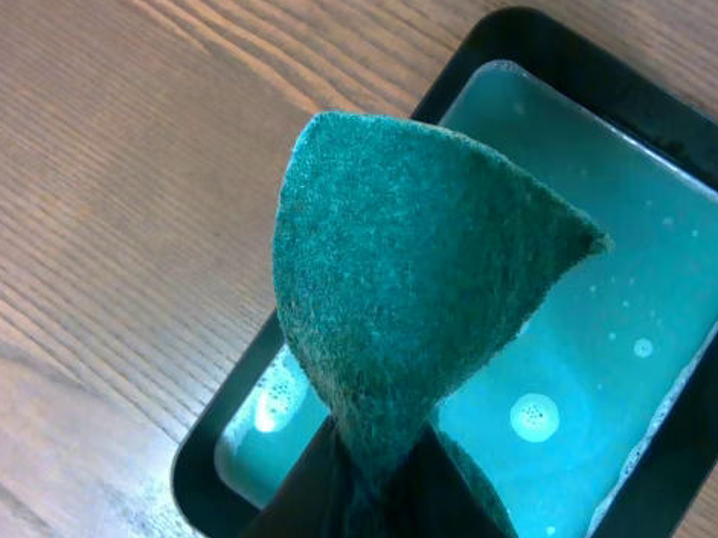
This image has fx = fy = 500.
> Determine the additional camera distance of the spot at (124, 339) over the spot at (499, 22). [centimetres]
That's about 3.5 cm.
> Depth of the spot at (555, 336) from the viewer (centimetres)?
Depth: 23.8 cm.
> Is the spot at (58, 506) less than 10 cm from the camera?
no
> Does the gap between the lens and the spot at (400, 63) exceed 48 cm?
no
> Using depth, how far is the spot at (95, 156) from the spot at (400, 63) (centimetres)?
About 16.7 cm apart.
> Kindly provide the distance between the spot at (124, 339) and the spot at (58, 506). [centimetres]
It comes to 8.7 cm.
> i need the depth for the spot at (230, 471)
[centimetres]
It's roughly 23.8 cm from the lens.
